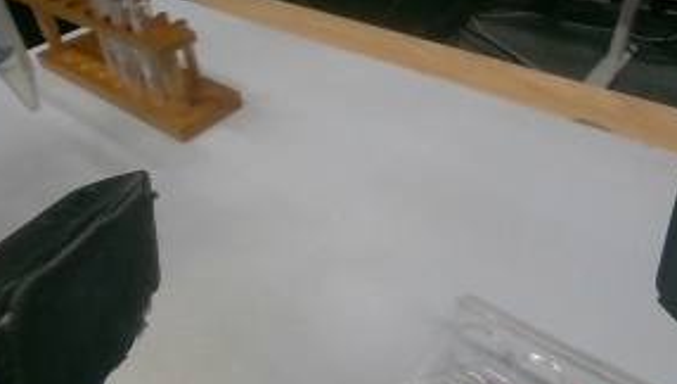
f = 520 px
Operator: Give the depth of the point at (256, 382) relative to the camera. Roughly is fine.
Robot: Approximately 27 centimetres
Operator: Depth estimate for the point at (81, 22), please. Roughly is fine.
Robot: Approximately 42 centimetres
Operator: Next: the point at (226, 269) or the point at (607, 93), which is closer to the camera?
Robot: The point at (226, 269)
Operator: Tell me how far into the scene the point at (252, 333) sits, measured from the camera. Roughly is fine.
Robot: Approximately 29 centimetres
